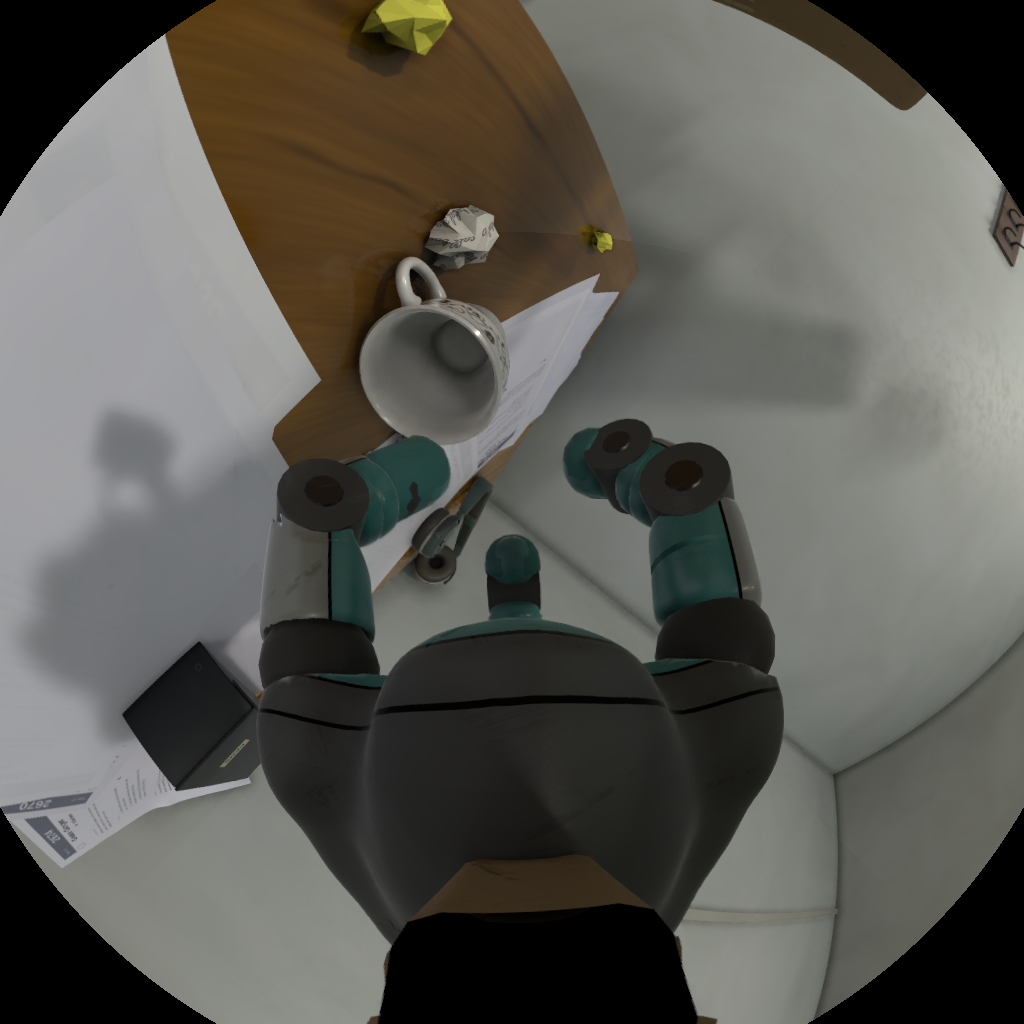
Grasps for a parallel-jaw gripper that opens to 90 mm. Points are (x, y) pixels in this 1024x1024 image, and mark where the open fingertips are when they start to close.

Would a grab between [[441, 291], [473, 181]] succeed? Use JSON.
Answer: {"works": false, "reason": "blocked"}

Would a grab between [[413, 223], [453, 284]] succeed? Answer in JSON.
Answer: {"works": false, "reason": "blocked"}

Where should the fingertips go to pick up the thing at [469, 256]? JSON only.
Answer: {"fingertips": [[442, 190], [469, 271]]}

